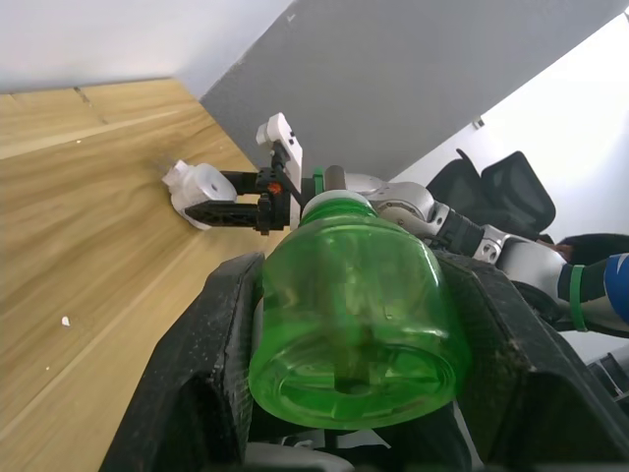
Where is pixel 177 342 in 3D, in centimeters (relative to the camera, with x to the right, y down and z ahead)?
(-2.2, 1.8, 6.3)

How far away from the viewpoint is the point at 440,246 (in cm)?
37.0

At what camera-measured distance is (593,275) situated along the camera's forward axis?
0.325 meters

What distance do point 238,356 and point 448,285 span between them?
0.144ft

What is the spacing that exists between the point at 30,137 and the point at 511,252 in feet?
1.414

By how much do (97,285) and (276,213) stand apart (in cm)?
16.5

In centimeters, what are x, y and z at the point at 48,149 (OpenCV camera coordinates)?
(-21.8, -6.9, 32.0)

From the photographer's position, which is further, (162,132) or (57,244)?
(162,132)

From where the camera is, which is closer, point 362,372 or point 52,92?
point 362,372

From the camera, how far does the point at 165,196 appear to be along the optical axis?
1.320 feet

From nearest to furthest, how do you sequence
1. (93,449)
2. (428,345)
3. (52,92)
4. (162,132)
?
(428,345) < (93,449) < (52,92) < (162,132)

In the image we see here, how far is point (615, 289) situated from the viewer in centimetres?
30.5

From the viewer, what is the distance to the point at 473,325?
0.070m

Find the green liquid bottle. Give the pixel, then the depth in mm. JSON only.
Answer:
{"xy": [355, 305], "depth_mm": 66}

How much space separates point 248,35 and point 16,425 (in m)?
0.670

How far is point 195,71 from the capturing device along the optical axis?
639 millimetres

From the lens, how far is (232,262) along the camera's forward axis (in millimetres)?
87

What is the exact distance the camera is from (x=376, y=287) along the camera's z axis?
69 mm
